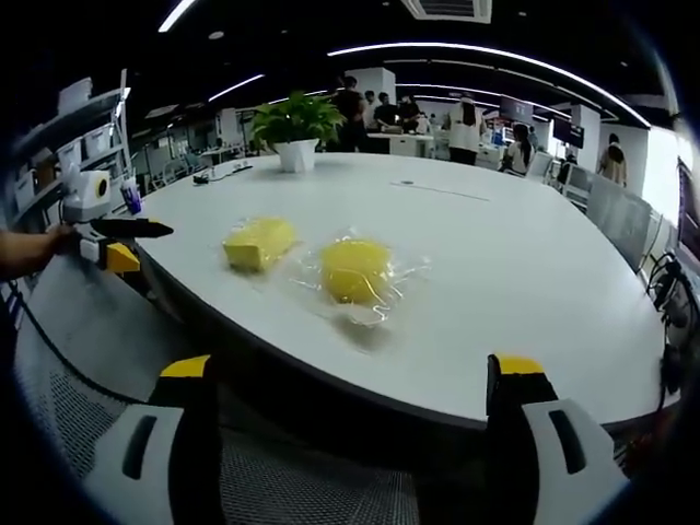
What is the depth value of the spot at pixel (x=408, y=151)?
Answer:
Around 3.001m.
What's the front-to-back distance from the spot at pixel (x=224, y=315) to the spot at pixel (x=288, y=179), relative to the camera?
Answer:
Around 0.520m.
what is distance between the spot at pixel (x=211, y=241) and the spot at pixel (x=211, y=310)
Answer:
Around 0.208m.
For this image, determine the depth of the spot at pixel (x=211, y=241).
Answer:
Around 0.398m.
